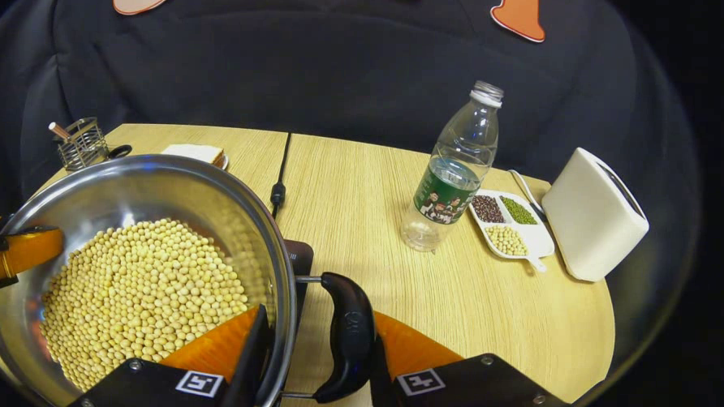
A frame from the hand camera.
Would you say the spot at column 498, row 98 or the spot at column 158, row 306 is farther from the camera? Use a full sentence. Between the spot at column 158, row 306 and the spot at column 498, row 98, the one that lies farther from the camera is the spot at column 498, row 98.
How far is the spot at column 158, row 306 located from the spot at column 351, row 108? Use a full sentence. A straight line from the spot at column 158, row 306 to the spot at column 351, row 108 would be 48.6 centimetres long.
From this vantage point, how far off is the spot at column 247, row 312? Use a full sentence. The photo places the spot at column 247, row 312 at a depth of 11.5 centimetres.
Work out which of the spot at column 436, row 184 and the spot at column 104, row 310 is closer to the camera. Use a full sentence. Of the spot at column 436, row 184 and the spot at column 104, row 310, the camera is closer to the spot at column 104, row 310.
